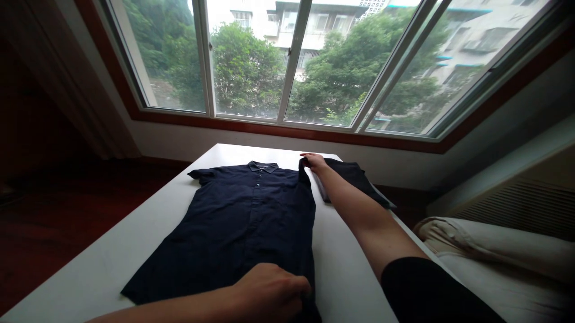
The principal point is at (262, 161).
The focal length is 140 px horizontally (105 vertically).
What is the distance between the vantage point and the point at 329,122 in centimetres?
681.4

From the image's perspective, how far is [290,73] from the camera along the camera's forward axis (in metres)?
1.09

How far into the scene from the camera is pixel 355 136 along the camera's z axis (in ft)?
4.79

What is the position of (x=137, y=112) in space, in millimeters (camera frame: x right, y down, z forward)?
(-1344, -695, 1506)

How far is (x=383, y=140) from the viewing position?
1.45m

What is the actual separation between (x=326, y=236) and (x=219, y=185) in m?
0.45

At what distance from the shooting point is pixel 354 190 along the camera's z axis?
0.34 m

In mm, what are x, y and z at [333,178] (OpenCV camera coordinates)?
(201, 69, 396)

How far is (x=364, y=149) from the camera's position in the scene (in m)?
1.58

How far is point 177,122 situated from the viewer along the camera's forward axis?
1.61 m

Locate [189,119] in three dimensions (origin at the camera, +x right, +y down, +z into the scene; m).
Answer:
(-0.786, -0.596, 1.512)

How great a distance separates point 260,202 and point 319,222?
0.701 feet

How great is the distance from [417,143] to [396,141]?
194 mm

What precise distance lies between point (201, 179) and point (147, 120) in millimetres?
1640

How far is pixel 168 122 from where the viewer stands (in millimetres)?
1645

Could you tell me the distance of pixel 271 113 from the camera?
7.60m
